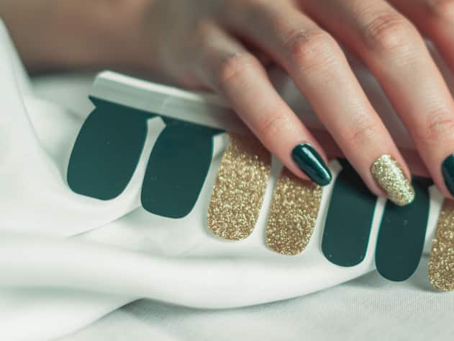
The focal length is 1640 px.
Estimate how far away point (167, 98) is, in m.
0.467
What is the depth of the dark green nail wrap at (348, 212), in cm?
44.6
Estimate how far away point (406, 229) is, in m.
0.445
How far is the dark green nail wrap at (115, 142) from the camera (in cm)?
45.3
